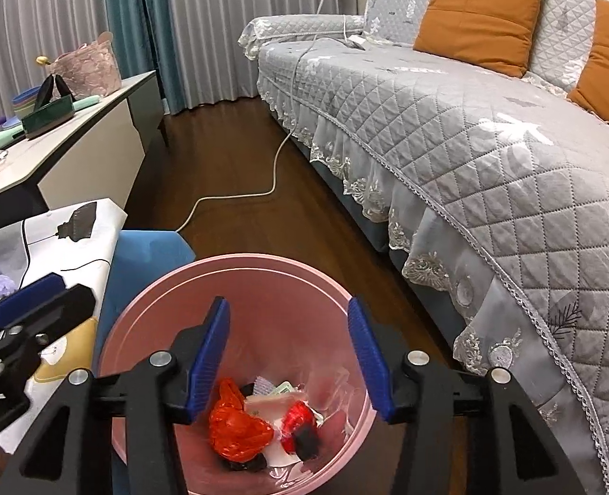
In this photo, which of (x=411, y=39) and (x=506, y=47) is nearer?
(x=506, y=47)

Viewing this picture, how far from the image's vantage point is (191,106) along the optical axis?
1.82 metres

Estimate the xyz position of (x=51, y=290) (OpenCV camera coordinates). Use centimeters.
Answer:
(-15.5, 2.9, 12.8)

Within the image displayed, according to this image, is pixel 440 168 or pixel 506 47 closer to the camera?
pixel 440 168

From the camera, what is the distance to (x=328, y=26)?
1.30 m

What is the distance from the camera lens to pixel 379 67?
46.1cm

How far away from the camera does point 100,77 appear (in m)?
0.59

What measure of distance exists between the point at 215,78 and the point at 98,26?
1.01 m

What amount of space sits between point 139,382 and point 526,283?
1.064 ft

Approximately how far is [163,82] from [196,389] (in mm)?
2168

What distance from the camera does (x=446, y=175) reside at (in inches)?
13.01

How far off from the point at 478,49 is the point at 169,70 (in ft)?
6.14

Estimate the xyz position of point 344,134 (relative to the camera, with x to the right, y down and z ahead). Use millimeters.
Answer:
(87, -239, 587)

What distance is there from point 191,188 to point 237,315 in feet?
2.55

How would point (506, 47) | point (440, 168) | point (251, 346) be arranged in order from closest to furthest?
point (440, 168) < point (251, 346) < point (506, 47)

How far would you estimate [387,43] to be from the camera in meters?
1.08

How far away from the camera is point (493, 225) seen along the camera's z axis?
27.3 centimetres

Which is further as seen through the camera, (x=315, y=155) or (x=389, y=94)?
(x=315, y=155)

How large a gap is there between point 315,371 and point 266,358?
0.08 meters

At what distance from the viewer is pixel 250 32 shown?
1269 millimetres

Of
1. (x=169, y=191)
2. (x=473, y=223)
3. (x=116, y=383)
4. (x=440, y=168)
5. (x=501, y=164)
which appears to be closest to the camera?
(x=116, y=383)

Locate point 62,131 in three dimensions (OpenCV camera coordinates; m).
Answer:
(-0.453, -0.212, 0.375)

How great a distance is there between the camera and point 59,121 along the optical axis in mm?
431
